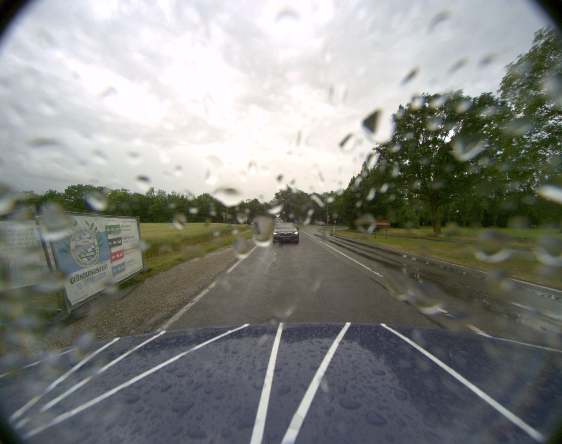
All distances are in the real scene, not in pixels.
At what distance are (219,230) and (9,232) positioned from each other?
1622 cm

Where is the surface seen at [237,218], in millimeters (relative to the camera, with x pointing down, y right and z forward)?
(-2258, -16852, 75342)

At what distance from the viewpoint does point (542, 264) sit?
788cm

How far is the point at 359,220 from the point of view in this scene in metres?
36.1

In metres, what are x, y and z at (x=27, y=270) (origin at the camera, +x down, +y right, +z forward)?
(1.20, -6.56, 5.09)

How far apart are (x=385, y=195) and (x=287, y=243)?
16780mm

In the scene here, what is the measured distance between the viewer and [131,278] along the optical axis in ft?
19.4

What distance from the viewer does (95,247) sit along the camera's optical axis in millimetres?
4451

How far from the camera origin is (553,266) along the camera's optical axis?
7.64m

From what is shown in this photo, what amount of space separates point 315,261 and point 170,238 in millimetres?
9690

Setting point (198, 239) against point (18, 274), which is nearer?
point (18, 274)

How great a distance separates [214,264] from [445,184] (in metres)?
21.4

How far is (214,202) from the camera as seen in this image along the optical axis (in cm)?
7428

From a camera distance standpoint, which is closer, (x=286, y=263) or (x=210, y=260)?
(x=286, y=263)

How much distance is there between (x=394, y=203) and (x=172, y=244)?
28716mm

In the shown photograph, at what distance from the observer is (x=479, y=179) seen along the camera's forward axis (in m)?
15.3

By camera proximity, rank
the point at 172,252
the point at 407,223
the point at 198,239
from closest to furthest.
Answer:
1. the point at 172,252
2. the point at 198,239
3. the point at 407,223

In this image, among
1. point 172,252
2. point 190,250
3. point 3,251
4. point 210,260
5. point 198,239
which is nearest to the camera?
point 3,251

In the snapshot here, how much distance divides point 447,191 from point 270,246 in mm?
16626

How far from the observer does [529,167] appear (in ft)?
31.4

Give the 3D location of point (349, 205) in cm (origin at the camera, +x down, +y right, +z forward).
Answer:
(-312, 1125, 3283)

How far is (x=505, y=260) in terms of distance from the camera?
29.0ft

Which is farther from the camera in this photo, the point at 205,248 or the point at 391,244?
the point at 391,244
